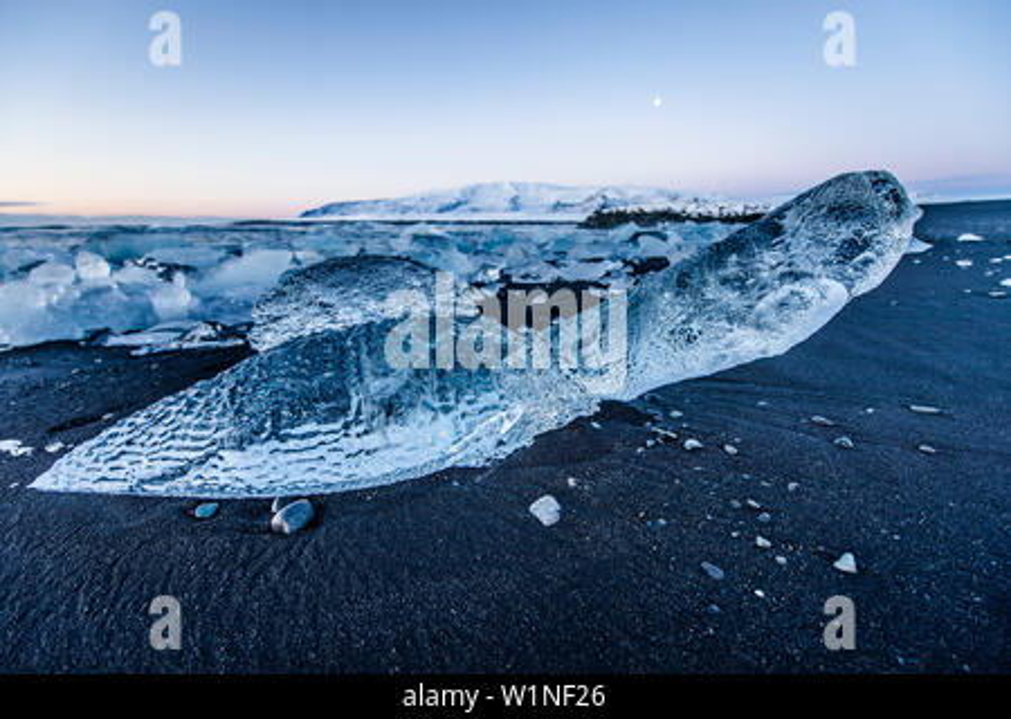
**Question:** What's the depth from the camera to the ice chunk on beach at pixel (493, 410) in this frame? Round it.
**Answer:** The depth is 0.72 m.

